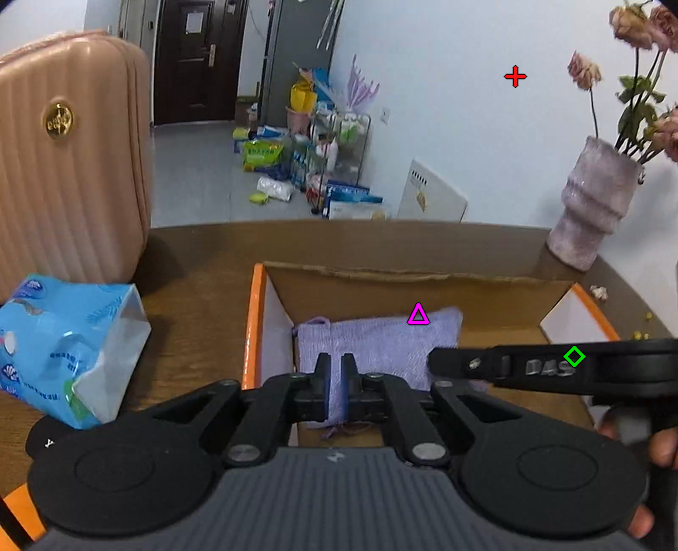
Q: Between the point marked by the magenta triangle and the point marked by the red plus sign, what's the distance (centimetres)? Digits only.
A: 97.7
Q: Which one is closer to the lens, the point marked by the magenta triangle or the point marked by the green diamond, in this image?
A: point marked by the green diamond
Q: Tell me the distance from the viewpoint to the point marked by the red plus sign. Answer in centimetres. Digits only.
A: 74.0
